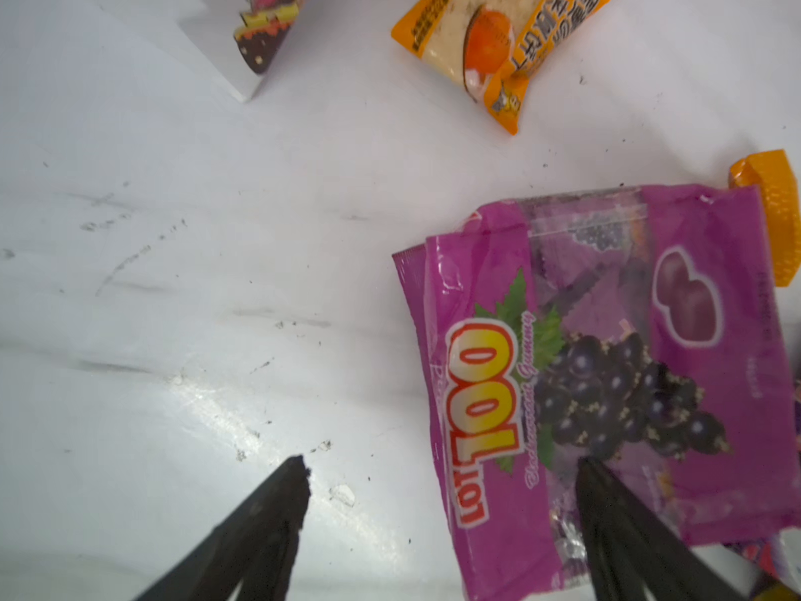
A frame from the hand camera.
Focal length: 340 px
The horizontal offset in the image from the tool tip to the purple grape pack at pixel x=621, y=364 is 7 centimetres to the right.
Only counting the approach direction, the purple grape pack at pixel x=621, y=364 is forward of the fingertip plane by 4 centimetres.
